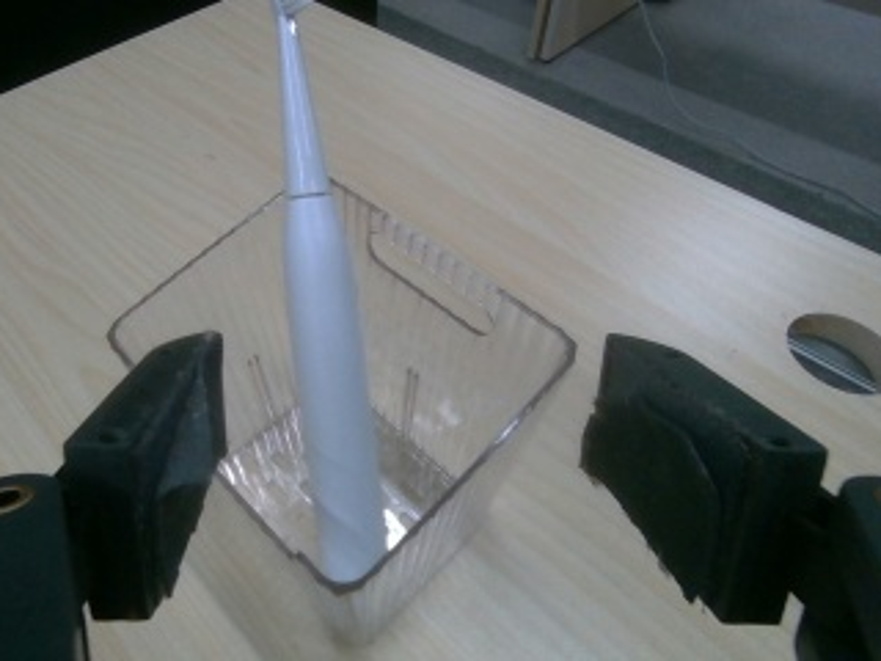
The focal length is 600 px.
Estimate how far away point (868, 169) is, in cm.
132.6
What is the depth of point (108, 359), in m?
0.30
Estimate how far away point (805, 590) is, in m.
0.07
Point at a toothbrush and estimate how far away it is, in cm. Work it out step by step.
Pixel: (323, 342)
Opposite edges: (287, 292), (355, 284)
Size in the image = sqrt((355 - 287)**2 + (292 - 284)**2) = 68 px
Actual size ~ 2.3 cm
Distance from the camera = focal length * actual size / size in the image = 600 * 2.3 / 68 = 20.3 cm
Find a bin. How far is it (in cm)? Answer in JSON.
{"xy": [540, 337], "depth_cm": 16.8}
